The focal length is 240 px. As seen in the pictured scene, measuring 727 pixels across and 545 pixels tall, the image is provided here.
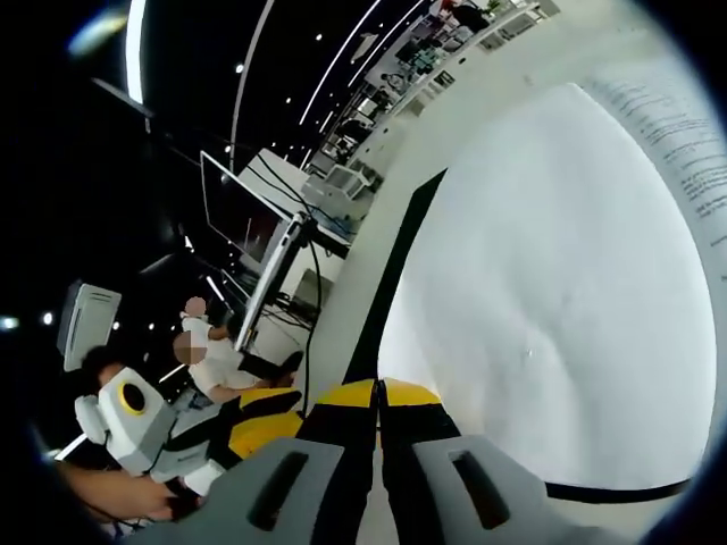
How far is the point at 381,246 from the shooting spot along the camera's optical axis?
36.3 centimetres

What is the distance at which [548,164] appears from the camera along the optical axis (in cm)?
13.2

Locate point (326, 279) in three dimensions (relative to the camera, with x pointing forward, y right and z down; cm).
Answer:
(191.8, -37.6, 1.8)

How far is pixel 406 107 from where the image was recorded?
2.154 m

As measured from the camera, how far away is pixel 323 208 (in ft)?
12.217

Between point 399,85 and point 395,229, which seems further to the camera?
point 399,85

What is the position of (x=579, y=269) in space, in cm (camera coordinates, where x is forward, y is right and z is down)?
(8.8, 10.5, -0.4)

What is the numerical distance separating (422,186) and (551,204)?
0.248m

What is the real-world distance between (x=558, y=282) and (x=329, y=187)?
136.58 inches

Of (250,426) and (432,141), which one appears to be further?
(432,141)

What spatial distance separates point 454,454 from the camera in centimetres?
5.5

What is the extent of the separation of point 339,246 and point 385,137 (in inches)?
83.36

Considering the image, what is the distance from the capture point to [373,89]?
14.752 feet

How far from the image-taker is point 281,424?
0.113 meters

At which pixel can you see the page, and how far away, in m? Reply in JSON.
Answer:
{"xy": [557, 283], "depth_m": 0.099}

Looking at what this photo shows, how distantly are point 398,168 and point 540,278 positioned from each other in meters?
0.519

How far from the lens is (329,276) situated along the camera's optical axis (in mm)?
1924

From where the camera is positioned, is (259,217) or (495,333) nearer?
(495,333)
